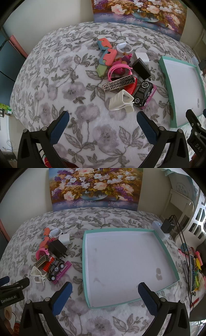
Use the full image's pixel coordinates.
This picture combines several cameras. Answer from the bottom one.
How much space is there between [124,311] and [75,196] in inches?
23.65

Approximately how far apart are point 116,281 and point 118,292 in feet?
0.090

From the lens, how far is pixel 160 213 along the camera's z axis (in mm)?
444

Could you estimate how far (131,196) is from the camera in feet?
1.136

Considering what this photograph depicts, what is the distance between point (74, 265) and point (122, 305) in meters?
0.169

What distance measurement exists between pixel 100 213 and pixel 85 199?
0.153 m

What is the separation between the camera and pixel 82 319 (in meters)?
0.144

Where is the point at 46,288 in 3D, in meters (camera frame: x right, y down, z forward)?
(-0.171, 0.087, 0.176)

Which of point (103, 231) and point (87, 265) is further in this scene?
point (103, 231)

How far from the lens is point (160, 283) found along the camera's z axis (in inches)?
7.57

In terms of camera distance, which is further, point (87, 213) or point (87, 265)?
point (87, 213)

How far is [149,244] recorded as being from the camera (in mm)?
267

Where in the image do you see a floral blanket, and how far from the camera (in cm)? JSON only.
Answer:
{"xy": [103, 222], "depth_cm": 32.6}

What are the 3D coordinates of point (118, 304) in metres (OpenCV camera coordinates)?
(0.033, 0.110, 0.165)

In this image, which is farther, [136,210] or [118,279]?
[136,210]

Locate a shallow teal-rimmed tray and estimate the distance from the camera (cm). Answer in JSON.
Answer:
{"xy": [84, 258], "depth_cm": 20.1}

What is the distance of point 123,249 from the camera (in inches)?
9.85

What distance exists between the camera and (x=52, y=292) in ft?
0.569

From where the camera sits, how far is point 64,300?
7.6 cm

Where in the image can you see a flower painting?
(96,187)
